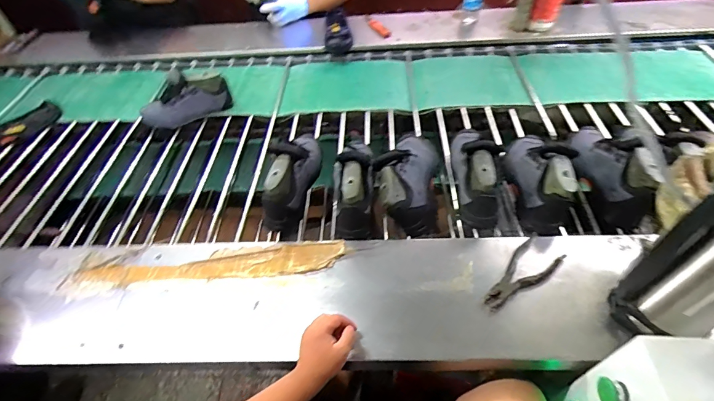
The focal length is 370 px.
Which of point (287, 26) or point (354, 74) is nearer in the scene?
point (354, 74)

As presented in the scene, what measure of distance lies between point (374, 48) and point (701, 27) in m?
1.248

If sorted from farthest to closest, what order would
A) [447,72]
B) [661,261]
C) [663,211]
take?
[447,72] → [663,211] → [661,261]

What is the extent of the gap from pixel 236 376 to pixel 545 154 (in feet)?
4.114

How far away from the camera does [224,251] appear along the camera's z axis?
30.64 inches

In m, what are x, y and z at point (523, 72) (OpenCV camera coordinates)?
(0.556, -0.429, 1.238)

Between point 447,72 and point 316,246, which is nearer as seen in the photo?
point 316,246

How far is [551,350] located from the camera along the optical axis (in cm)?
61.2

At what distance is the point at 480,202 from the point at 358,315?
36.3 cm

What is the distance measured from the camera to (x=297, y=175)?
0.829m

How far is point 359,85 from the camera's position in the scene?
134.9 centimetres

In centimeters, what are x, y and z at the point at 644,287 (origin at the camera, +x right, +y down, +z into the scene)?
(45.2, 13.7, 58.3)

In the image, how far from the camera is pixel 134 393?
1.299m

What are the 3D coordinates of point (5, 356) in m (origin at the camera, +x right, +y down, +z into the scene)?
(-0.626, 0.278, 0.660)

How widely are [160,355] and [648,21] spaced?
1970 mm

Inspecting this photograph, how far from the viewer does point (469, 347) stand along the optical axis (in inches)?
24.77

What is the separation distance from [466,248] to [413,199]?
0.147m

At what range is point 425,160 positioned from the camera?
890 mm

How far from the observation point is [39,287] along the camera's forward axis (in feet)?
2.439

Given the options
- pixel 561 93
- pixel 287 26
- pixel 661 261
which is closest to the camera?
pixel 661 261

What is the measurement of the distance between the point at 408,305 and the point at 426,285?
0.054 m

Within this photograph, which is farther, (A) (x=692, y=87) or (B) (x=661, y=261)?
(A) (x=692, y=87)

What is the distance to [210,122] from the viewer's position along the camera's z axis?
1189 mm
